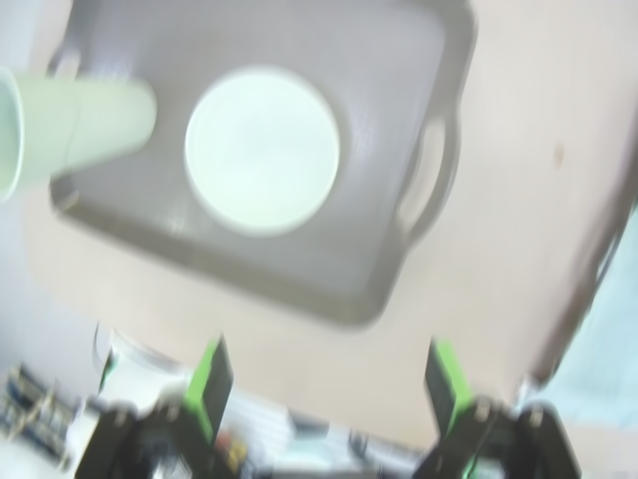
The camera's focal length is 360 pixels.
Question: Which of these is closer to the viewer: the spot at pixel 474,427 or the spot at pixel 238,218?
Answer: I'd say the spot at pixel 474,427.

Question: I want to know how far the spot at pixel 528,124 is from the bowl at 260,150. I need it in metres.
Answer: They're about 0.215 meters apart.

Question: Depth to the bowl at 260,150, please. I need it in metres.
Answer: I'd say 0.273 meters.

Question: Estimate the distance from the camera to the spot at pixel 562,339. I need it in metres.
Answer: Roughly 0.297 meters from the viewpoint.

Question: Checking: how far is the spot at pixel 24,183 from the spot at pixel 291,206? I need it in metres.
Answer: About 0.190 meters.

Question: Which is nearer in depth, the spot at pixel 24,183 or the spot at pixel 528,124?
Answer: I'd say the spot at pixel 24,183.

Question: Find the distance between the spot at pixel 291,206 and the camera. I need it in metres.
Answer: The spot at pixel 291,206 sits about 0.258 meters away.

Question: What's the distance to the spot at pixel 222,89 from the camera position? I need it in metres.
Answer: The spot at pixel 222,89 sits about 0.235 meters away.

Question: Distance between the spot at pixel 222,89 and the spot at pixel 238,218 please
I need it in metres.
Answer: The distance is about 0.096 meters.

